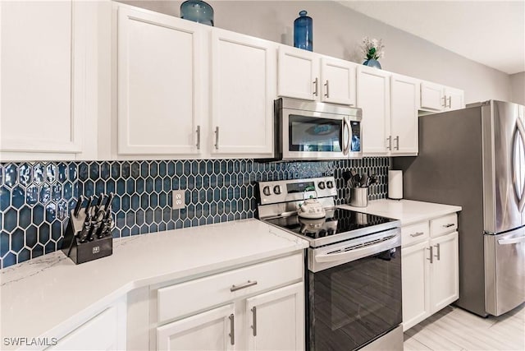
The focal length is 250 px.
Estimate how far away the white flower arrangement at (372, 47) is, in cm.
247.1
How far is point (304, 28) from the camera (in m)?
1.917
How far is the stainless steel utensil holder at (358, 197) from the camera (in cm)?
229.9
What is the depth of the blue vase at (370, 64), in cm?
240.4
